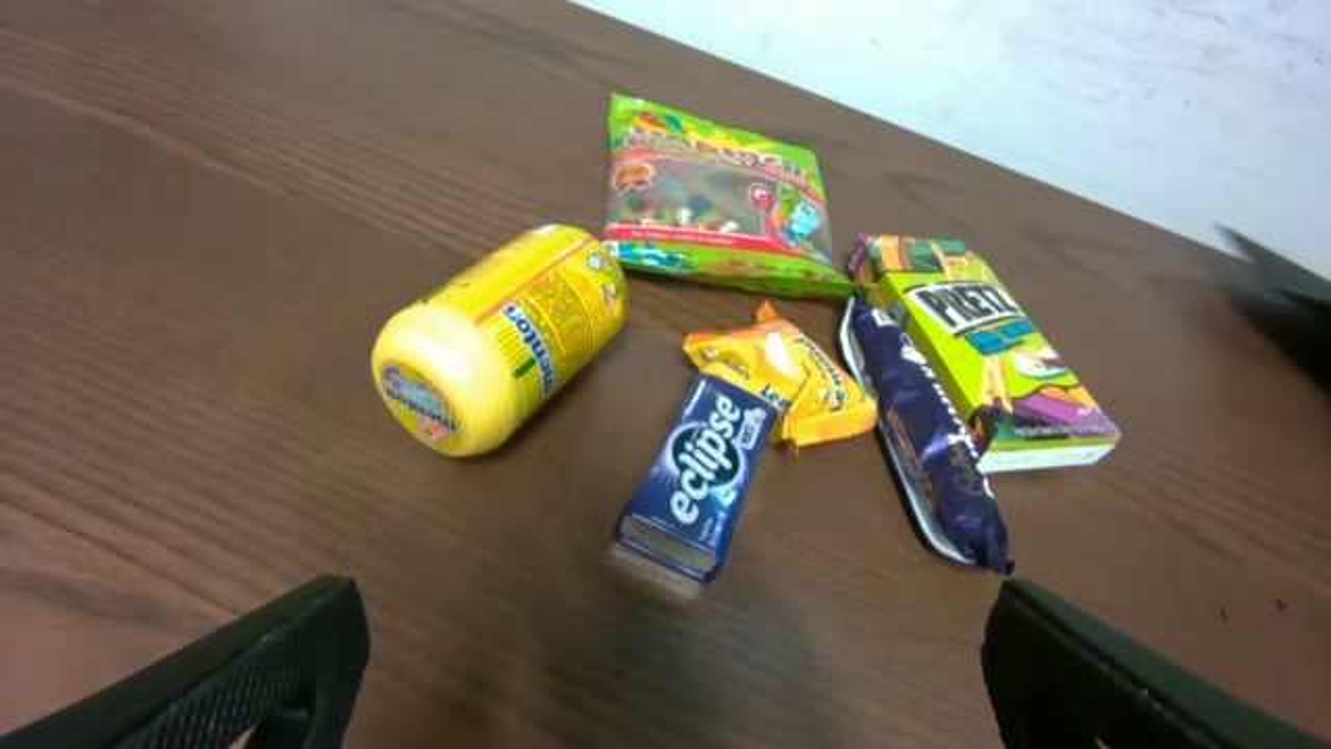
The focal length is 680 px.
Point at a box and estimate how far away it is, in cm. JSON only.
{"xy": [1042, 427], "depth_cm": 30.3}
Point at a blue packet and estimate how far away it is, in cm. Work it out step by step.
Position in the image: (681, 512)
Endpoints: (660, 455), (744, 497)
Size in pixels = √((744 - 660)² + (497 - 455)²) = 94 px
True size ≈ 3.4 cm
Depth = focal length × true size / size in pixels = 680 × 3.4 / 94 = 24.6 cm
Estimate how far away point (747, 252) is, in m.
0.345
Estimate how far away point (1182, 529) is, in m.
0.326
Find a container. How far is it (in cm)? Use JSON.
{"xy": [483, 350], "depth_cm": 22.2}
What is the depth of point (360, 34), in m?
0.446
